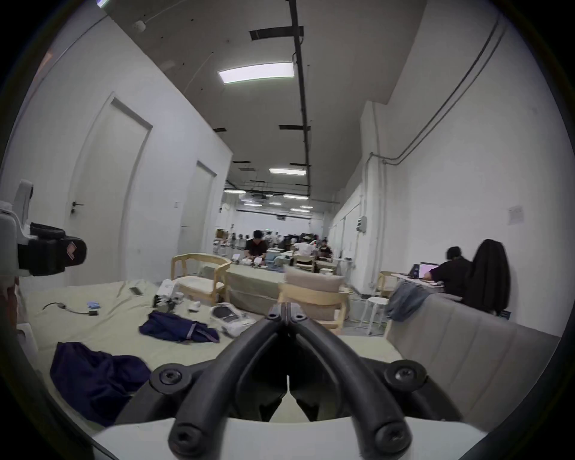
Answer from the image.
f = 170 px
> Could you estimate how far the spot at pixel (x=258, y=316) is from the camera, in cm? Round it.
Approximately 196cm
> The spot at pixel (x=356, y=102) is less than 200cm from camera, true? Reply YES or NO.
NO
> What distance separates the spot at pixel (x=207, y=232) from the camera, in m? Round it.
Approximately 3.64m
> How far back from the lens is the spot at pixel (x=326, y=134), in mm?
Approximately 5824mm
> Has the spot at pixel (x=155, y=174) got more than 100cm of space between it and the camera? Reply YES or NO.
YES
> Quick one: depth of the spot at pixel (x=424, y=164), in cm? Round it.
Approximately 227cm
